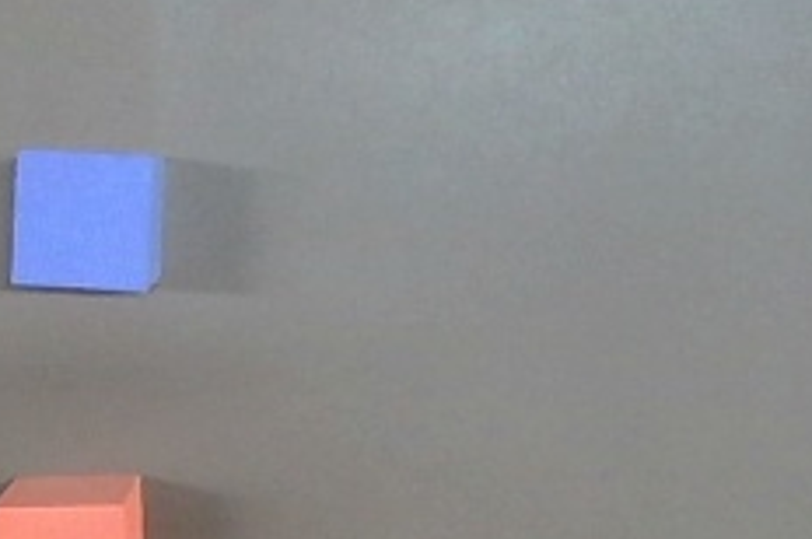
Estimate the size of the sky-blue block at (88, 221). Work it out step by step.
Physical size: about 6.4 cm
Opposite edges: (17, 218), (160, 224)
Size in pixels = sqrt((160 - 17)^2 + (224 - 218)^2) = 143 px
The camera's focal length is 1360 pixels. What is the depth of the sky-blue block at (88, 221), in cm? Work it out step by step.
Depth = focal length * physical size / size in pixels = 1360 * 6.4 / 143 = 60.9 cm
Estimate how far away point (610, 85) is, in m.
0.646
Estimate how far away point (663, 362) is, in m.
0.656
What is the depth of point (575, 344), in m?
0.658
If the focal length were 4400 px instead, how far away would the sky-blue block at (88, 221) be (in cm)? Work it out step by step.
Depth = focal length * physical size / size in pixels = 4400 * 6.4 / 143 = 196.9 cm
